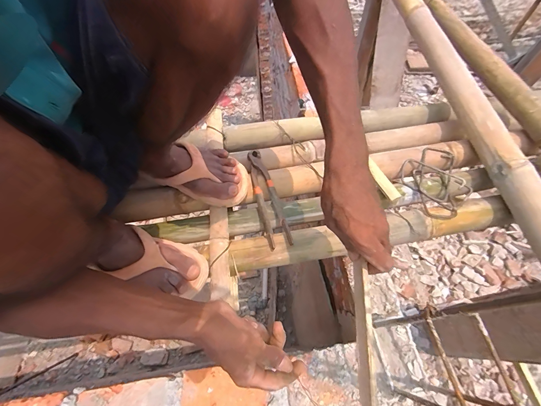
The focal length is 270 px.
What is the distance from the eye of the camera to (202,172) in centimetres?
50.0

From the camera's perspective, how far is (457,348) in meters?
1.821

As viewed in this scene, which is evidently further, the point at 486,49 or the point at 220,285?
the point at 486,49

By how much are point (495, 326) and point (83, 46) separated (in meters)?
2.128

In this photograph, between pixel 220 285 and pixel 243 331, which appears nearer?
pixel 243 331

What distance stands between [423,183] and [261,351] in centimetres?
46.0

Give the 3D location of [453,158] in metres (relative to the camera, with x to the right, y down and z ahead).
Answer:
(0.379, -0.093, 0.554)

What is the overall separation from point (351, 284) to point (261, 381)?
0.847 ft

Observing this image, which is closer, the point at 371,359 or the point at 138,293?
the point at 371,359

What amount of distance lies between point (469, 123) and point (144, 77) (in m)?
0.611

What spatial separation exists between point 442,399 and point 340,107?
2638mm

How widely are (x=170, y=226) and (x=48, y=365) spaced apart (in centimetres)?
249.7

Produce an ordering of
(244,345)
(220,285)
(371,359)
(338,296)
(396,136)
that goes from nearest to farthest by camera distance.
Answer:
1. (371,359)
2. (244,345)
3. (220,285)
4. (396,136)
5. (338,296)

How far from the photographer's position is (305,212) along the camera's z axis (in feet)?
1.776

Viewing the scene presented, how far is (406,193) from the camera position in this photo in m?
0.541

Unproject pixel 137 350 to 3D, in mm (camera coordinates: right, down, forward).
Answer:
(-1064, 1179, 2134)

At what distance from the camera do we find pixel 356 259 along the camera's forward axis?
1.122 ft

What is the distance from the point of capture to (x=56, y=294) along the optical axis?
1.009 feet

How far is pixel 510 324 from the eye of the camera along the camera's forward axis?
1.410m

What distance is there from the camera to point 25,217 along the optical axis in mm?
125

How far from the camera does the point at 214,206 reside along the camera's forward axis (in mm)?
534

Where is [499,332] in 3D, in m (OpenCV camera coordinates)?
(1.298, 0.732, 1.514)

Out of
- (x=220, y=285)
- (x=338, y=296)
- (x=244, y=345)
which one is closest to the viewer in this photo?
(x=244, y=345)
